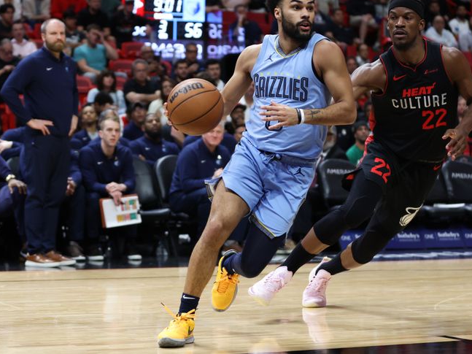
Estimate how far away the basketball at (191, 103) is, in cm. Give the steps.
Endpoints: (165, 106), (223, 107)
Real size ≈ 29.5 cm
Size in pixels = √((223 - 165)² + (107 - 106)²) = 58 px
Focal length ≈ 1630 px
Distance = focal length · real size / size in pixels = 1630 · 29.5 / 58 = 829.1 cm
